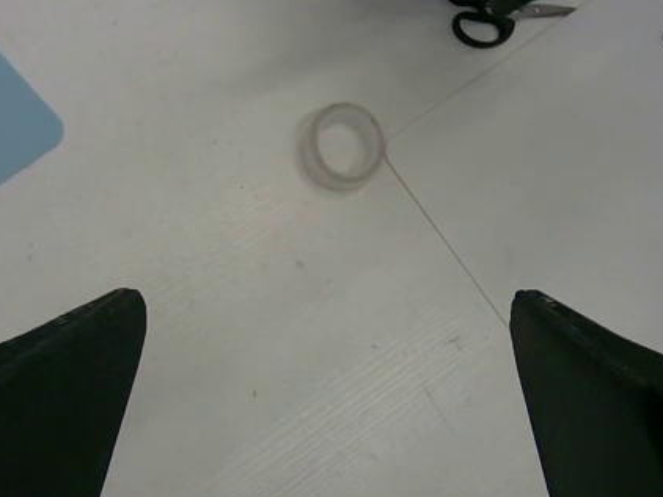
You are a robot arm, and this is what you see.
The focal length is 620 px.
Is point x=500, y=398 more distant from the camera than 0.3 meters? yes
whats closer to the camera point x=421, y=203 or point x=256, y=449 point x=256, y=449
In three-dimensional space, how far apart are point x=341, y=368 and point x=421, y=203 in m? 0.118 meters
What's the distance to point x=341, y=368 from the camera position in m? 0.359 meters
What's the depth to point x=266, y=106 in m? 0.378 meters
